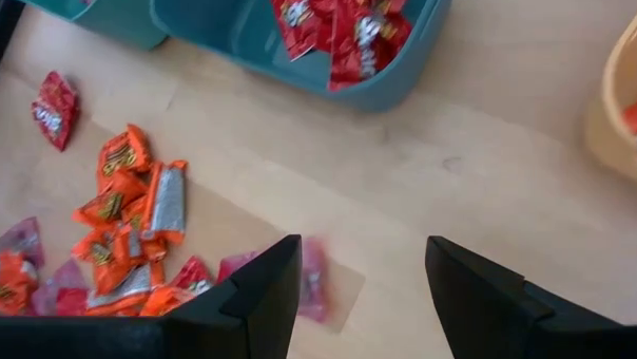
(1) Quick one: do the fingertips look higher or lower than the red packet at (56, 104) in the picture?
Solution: lower
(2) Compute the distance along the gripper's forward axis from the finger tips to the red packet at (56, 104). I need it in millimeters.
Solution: 286 mm
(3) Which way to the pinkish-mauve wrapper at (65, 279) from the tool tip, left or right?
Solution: left
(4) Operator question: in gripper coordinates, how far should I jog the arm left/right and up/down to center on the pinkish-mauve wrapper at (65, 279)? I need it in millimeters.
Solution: left: 290 mm, down: 157 mm
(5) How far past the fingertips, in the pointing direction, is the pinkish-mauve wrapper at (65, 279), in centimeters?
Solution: 19.8 cm
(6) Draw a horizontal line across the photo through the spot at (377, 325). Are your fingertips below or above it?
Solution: above
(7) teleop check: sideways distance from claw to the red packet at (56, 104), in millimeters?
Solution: left: 319 mm
